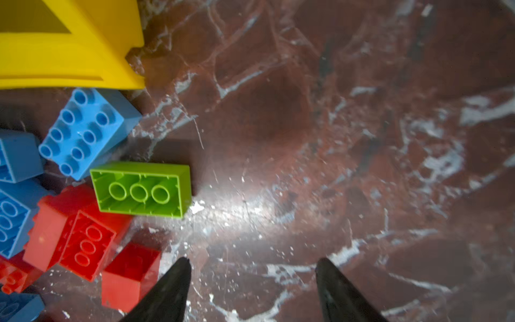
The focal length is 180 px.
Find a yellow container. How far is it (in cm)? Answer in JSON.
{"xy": [67, 41], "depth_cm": 8.5}
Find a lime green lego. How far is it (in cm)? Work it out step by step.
Pixel: (136, 188)
Opposite edges: (138, 214), (142, 163)
Size in the image = √((142 − 138)² + (214 − 163)²) = 51 px
True size ≈ 3.7 cm
Depth = focal length × true size ÷ size in the image = 180 × 3.7 ÷ 51 = 13.1 cm
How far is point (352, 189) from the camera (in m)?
0.141
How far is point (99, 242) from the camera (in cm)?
15.6
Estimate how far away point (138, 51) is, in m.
0.123
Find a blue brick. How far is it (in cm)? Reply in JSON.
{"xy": [99, 117], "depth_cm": 11.8}
